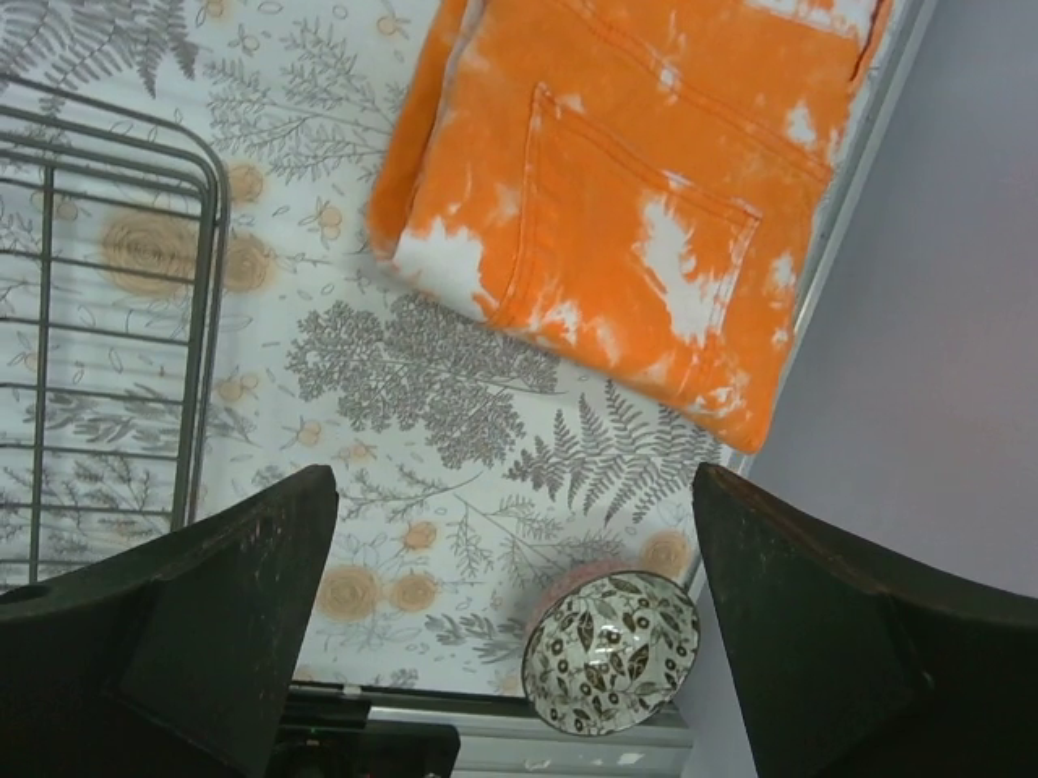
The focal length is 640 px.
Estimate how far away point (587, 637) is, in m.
0.436
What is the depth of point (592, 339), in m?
0.308
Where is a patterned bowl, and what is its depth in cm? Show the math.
Position in the image: (612, 654)
Endpoints: (533, 704), (689, 600)
Apparent span = sqrt((689 - 533)^2 + (704 - 600)^2) = 187 px
Physical span: about 11.6 cm
Depth = focal length * physical span / apparent span = 640 * 11.6 / 187 = 39.7 cm
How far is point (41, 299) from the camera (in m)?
0.303
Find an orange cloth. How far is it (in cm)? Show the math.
Position in the image: (649, 195)
Endpoints: (411, 86), (815, 224)
Apparent span = sqrt((815 - 411)^2 + (224 - 86)^2) = 427 px
Physical span: about 23.8 cm
Depth = focal length * physical span / apparent span = 640 * 23.8 / 427 = 35.7 cm
